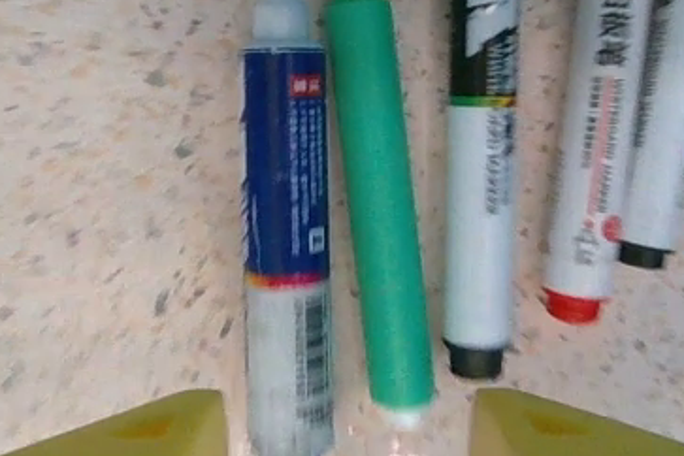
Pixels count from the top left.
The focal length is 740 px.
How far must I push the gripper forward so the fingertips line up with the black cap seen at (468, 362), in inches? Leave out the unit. 2.5
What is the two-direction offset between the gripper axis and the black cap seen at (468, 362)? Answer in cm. right by 2.9, down by 4.8
